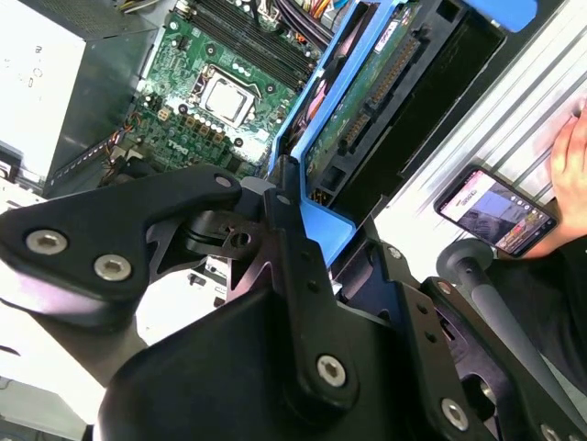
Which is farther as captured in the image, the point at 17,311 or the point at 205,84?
the point at 205,84

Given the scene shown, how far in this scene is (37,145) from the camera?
0.301 metres

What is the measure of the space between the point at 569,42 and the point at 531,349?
358 millimetres

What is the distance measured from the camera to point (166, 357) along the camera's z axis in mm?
60

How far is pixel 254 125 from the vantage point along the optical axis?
42.8 centimetres

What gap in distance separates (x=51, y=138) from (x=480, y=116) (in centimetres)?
44.9

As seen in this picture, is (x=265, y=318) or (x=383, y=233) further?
(x=383, y=233)

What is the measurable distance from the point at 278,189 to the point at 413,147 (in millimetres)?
47

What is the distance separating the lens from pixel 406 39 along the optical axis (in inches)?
4.31

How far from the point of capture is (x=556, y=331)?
520 mm

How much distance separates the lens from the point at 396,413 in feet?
0.233

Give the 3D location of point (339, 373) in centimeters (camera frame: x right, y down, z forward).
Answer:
(0.9, 2.8, 6.6)

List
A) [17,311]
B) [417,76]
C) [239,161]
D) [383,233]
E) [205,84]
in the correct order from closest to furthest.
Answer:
[17,311]
[417,76]
[205,84]
[239,161]
[383,233]

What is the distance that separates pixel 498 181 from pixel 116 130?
0.479 meters

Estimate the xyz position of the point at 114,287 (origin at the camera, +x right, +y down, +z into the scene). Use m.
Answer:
(-0.032, 0.012, 0.064)

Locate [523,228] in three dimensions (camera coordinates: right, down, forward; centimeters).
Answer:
(31.7, 1.3, 49.5)

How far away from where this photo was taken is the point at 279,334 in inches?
2.86

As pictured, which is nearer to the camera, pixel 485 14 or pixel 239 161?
pixel 485 14

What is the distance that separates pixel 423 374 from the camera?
7.4 cm

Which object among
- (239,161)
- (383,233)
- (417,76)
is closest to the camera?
(417,76)

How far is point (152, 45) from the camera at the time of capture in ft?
1.300

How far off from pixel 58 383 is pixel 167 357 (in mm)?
24
